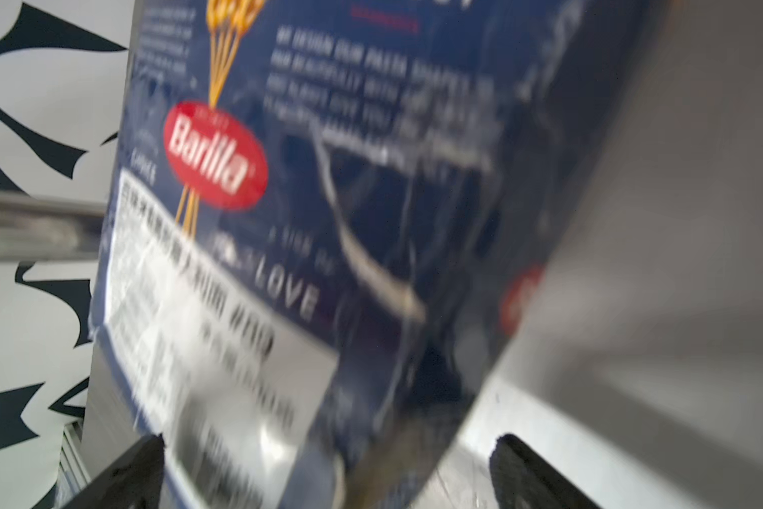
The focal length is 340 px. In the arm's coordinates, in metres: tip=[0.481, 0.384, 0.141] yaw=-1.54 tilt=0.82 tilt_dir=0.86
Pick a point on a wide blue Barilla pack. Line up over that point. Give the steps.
Wide blue Barilla pack: pixel (340, 160)
Where the gripper would land: (338, 449)
Offset right in the picture ~ 0.025 m
Offset up in the picture ~ 0.064 m
Picture right, in the arm's axes = (cos(yaw), sin(yaw)) = (cos(-1.54), sin(-1.54)) = (0.031, -1.000)
Picture up, in the arm's axes = (-sin(yaw), cos(yaw)) = (1.000, 0.031)
Move = offset right * picture right + offset up * picture up = 0.025 * (0.031, -1.000) + 0.064 * (1.000, 0.031) = (0.065, -0.023) m
Goal = tip + move = (0.481, 0.384) + (0.065, -0.023) = (0.546, 0.361) m
Distance to move = sqrt(0.065**2 + (-0.023)**2) = 0.069 m
Lined up to begin with (within 0.02 m)? 0.069 >= 0.02, so no
